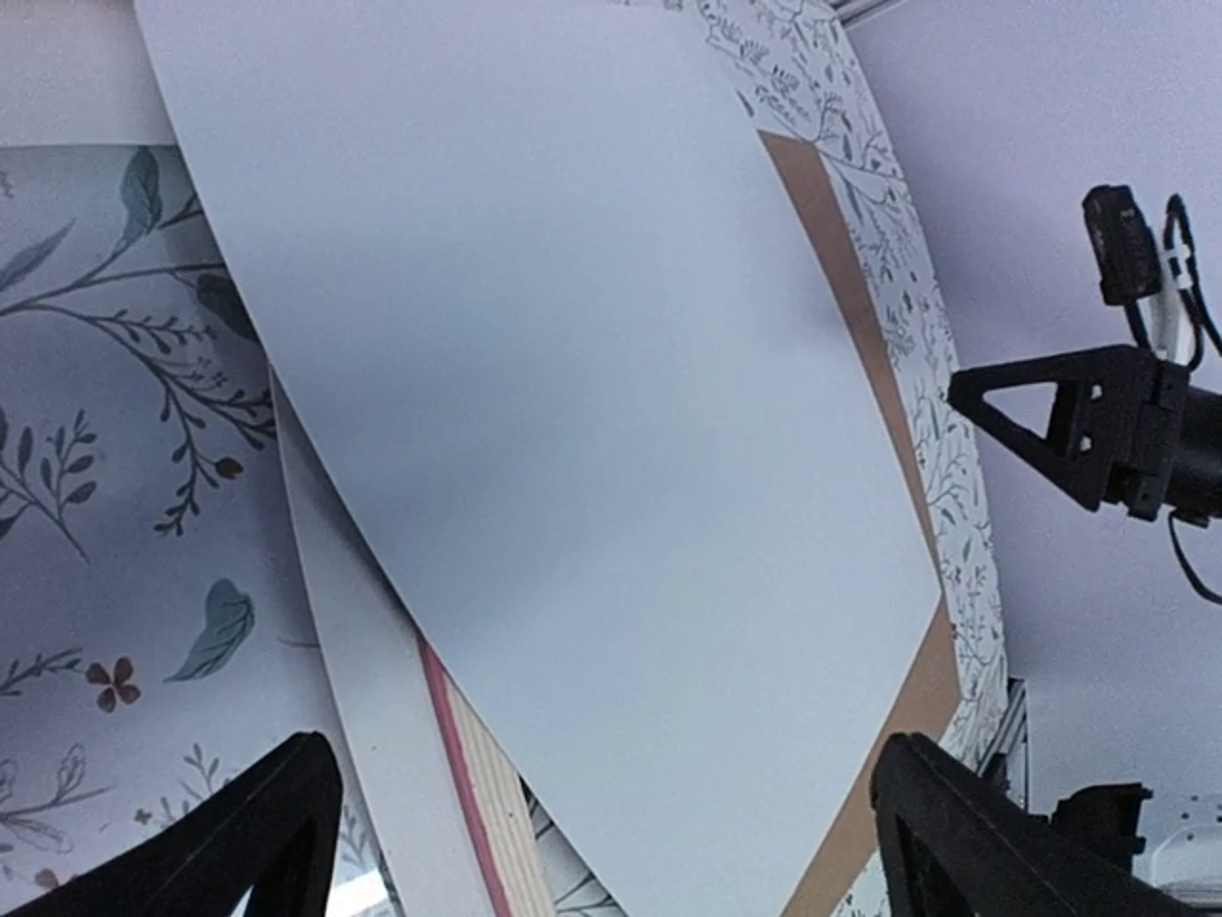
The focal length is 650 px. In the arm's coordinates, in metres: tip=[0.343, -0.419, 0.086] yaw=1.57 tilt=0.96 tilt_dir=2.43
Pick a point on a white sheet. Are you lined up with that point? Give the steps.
White sheet: at (527, 276)
Where the gripper would land if it went straight down: (403, 710)
Gap right in the image ≈ 0.039 m
Gap up in the image ≈ 0.130 m
Image right, in the arm's axes = (cos(yaw), sin(yaw)) = (cos(1.57), sin(1.57)) = (0.001, 1.000)
Image up, in the arm's axes = (-sin(yaw), cos(yaw)) = (-1.000, 0.001)
Move = gap right · image right + gap up · image up = 0.039 · (0.001, 1.000) + 0.130 · (-1.000, 0.001) = (-0.130, 0.039) m
Target = tip + move = (0.343, -0.419) + (-0.130, 0.039) = (0.213, -0.380) m
Distance to move = √((-0.130)² + 0.039²) = 0.136 m
Lined up (within 0.02 m)? 0.136 ≥ 0.02, so no
